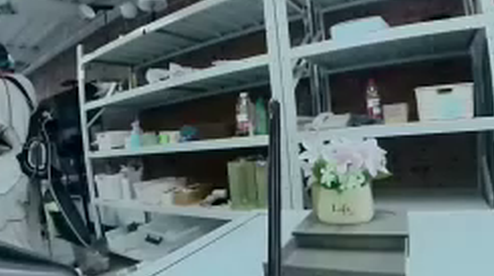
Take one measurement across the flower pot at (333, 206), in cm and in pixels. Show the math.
Real size ≈ 12.7 cm
Opposite edges: (313, 206), (371, 203)
Size in pixels = √((371 − 313)² + (206 − 203)²) = 58 px
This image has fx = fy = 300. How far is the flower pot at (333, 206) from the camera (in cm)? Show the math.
Distance = focal length × real size ÷ size in pixels = 300 × 12.7 ÷ 58 = 65.7 cm
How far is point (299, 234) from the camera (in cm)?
62.3
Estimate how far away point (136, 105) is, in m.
2.58
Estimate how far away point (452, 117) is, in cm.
118.7
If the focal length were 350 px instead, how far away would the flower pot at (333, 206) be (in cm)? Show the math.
Distance = focal length × real size ÷ size in pixels = 350 × 12.7 ÷ 58 = 76.6 cm
